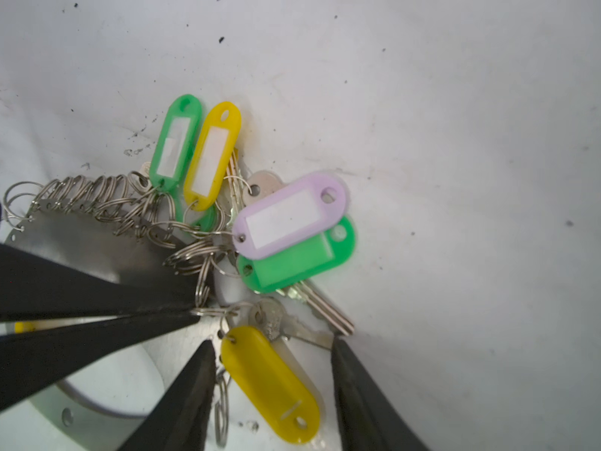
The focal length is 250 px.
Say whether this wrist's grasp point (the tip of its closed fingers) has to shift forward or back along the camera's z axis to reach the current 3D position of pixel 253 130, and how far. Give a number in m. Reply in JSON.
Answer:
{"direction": "forward", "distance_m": 0.018}

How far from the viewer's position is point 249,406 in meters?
0.108

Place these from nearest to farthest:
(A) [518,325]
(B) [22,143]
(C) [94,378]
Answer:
1. (A) [518,325]
2. (C) [94,378]
3. (B) [22,143]

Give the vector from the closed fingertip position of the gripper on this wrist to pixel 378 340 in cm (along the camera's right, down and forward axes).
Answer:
(4.1, -0.7, 0.3)

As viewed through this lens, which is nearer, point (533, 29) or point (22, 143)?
point (533, 29)

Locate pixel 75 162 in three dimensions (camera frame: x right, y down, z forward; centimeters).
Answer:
(-14.2, -3.7, 14.1)

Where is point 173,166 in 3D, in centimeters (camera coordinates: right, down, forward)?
(-6.3, -2.8, 11.6)

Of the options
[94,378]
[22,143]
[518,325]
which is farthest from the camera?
[22,143]

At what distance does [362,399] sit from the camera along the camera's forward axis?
0.070m

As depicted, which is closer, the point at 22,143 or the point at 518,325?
the point at 518,325

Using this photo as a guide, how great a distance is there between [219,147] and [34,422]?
190 mm

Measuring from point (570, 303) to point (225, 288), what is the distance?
118 mm

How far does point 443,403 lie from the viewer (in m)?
0.094

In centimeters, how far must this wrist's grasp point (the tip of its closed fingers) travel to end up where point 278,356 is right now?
1.0

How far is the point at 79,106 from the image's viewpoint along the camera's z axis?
143 mm

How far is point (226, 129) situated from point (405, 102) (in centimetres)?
7.5

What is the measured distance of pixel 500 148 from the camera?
0.093 m

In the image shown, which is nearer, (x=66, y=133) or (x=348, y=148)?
(x=348, y=148)

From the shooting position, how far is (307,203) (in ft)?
0.338

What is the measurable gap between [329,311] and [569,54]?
11.3cm

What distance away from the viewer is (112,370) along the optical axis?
0.126m

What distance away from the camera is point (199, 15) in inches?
4.92

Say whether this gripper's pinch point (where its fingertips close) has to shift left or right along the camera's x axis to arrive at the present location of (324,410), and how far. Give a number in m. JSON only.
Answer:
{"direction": "right", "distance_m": 0.021}

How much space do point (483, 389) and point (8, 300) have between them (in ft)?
0.451

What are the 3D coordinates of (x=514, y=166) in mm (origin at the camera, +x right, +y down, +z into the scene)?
(70, -19, 92)

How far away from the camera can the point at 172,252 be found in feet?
0.385

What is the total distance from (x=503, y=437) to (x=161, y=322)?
0.115 meters
